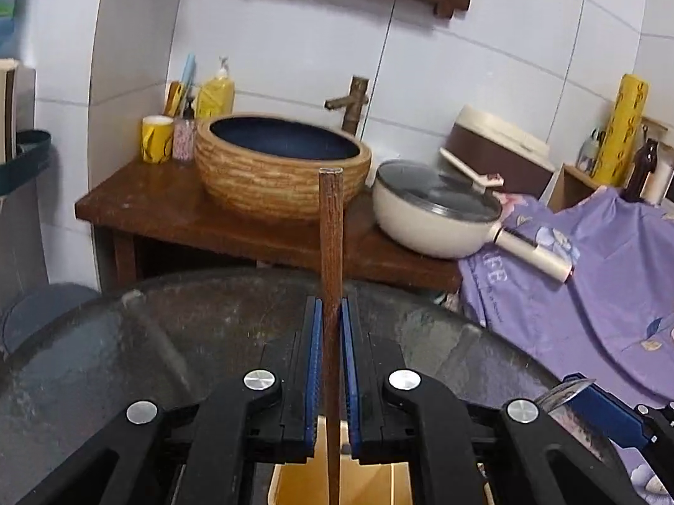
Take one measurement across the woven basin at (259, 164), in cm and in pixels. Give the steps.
Physical size ≈ 34.1 cm
Edge pixels: (195, 150), (361, 188)
Size in pixels = √((361 − 195)² + (188 − 150)²) = 170 px
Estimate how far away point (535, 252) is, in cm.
67.3
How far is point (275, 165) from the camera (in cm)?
65.5
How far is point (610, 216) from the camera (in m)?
0.84
